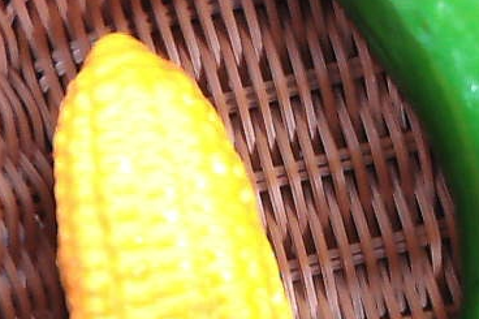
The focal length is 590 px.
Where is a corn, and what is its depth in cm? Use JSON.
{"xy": [177, 313], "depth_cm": 10.8}
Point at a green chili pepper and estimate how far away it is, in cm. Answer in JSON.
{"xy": [449, 145], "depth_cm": 13.0}
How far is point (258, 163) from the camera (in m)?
0.154
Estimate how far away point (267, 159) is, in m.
0.152
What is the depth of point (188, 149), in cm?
11.7
